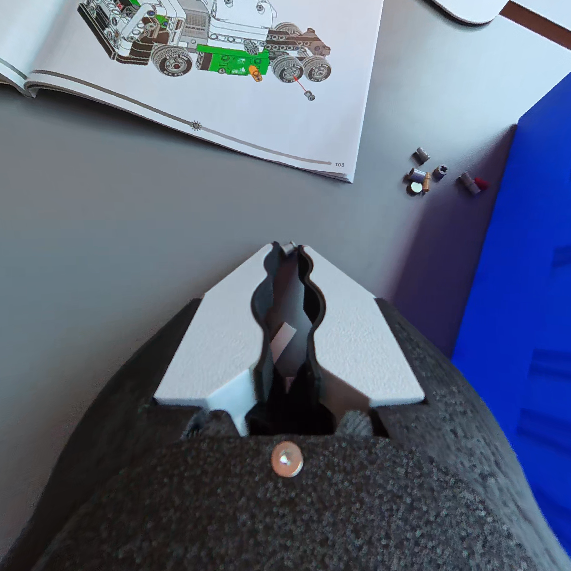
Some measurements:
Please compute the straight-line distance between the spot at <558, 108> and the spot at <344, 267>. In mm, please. 156mm
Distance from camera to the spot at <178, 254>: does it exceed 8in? Nope
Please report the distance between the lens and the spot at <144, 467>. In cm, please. 5.1cm
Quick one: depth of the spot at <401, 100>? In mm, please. 178mm
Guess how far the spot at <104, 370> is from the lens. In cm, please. 13.5cm
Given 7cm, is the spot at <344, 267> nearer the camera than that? Nope
